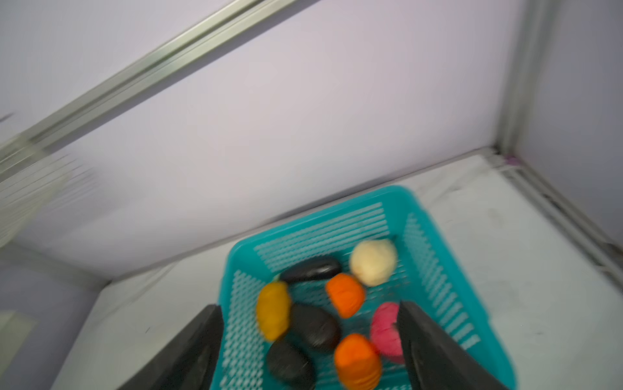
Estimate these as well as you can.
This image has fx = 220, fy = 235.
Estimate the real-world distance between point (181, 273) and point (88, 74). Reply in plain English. The distance of point (181, 273) from point (88, 74) is about 0.467m.
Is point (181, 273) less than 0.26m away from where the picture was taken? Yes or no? no
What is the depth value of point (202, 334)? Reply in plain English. The distance from the camera to point (202, 334) is 0.079m.
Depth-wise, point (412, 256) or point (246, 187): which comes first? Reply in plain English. Point (412, 256) and point (246, 187) differ in depth, and the closer of them is point (412, 256).
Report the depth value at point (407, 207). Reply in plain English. From the viewpoint of this photo, point (407, 207) is 0.352m away.
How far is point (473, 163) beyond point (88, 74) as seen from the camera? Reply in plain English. Relative to the camera, point (473, 163) is deeper than point (88, 74) by 0.122m.
